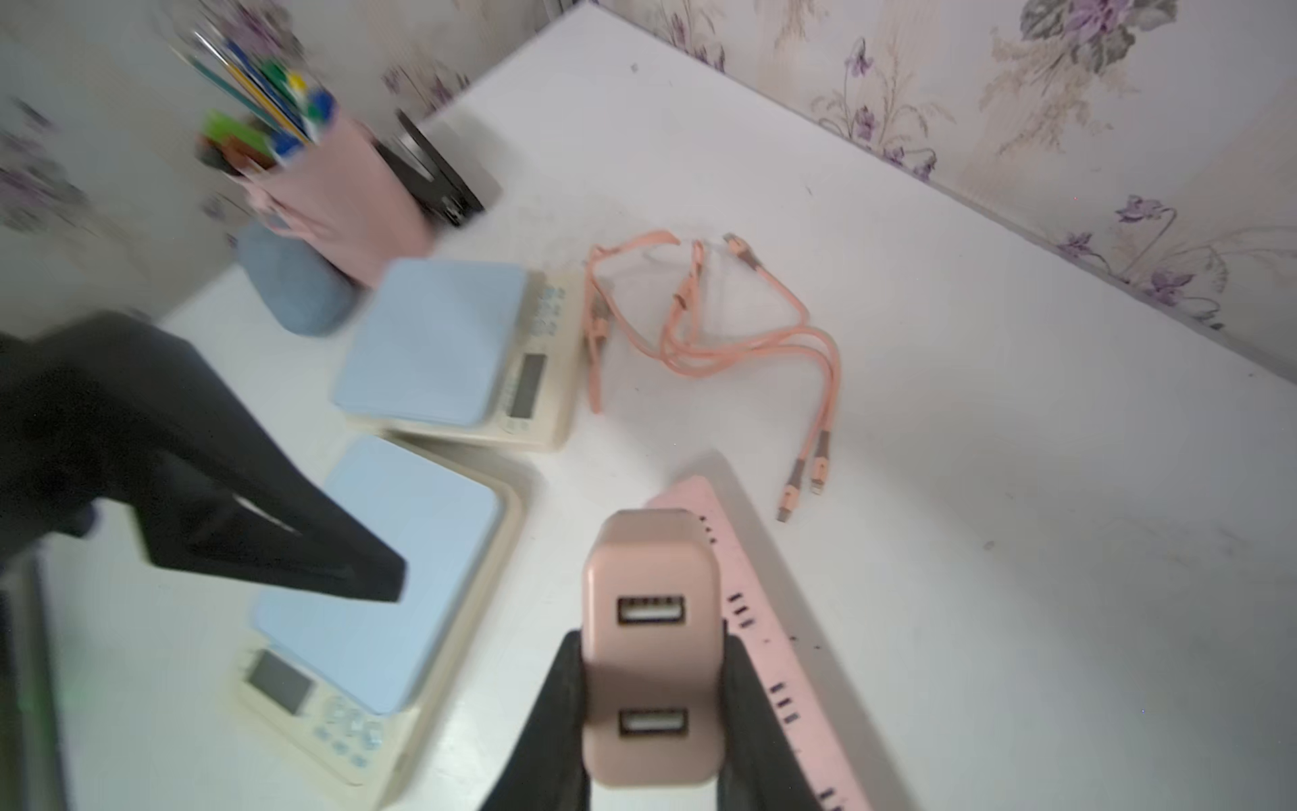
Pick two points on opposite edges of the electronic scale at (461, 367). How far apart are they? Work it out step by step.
True span ≈ 13.1 cm
Opposite edges: (448, 440), (473, 262)
Span in the image = √((473 - 448)² + (440 - 262)²) = 180 px
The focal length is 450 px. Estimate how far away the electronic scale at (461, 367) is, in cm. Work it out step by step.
Distance from the camera = focal length × true span / span in the image = 450 × 13.1 / 180 = 32.8 cm
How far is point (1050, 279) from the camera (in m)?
0.309
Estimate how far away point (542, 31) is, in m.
0.579
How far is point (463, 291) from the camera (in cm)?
34.7
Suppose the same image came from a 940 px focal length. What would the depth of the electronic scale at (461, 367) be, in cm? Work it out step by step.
Distance from the camera = focal length × true span / span in the image = 940 × 13.1 / 180 = 68.4 cm
